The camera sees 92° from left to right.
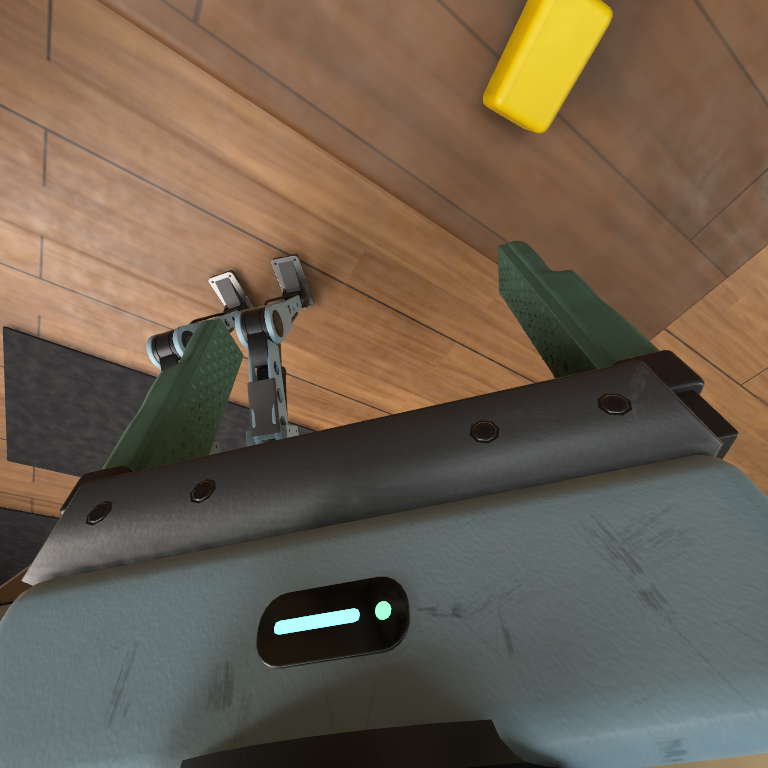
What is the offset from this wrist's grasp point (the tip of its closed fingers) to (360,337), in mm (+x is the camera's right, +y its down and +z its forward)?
(-84, -153, 1310)

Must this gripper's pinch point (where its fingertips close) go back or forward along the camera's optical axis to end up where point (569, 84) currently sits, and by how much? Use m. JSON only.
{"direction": "forward", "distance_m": 0.165}

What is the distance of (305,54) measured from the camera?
32.7 cm

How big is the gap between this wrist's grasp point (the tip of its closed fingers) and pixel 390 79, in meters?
0.317

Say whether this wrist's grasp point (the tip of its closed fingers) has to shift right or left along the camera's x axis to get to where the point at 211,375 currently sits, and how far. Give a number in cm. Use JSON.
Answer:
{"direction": "left", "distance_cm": 5.2}

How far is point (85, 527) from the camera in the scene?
0.066 metres

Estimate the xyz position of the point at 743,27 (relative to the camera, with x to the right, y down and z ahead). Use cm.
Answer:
(32.9, -32.6, 33.6)

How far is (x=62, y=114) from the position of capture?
0.951 metres

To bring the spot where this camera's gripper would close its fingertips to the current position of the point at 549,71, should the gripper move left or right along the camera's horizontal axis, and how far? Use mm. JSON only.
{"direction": "right", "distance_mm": 148}

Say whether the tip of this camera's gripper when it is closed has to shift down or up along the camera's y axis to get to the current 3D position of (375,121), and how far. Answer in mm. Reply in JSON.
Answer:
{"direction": "up", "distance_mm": 226}

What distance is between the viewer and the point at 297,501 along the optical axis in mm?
59

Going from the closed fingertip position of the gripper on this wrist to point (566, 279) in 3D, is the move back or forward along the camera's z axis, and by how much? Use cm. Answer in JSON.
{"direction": "back", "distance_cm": 4.0}

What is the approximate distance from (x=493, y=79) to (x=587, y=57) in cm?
7.5

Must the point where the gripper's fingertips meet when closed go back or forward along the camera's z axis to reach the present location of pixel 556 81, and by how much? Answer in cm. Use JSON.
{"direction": "forward", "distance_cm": 16.3}

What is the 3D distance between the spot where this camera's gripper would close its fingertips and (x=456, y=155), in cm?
32.6

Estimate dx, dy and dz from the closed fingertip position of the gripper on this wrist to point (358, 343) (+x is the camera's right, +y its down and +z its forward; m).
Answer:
(-0.093, -0.131, 1.328)

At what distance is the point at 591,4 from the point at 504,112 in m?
0.085

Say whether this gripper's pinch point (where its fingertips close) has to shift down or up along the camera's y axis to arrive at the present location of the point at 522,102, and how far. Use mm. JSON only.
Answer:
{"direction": "up", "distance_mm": 213}

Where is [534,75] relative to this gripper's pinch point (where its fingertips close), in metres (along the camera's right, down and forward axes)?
(0.136, -0.227, 0.159)

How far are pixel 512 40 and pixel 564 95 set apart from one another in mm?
65
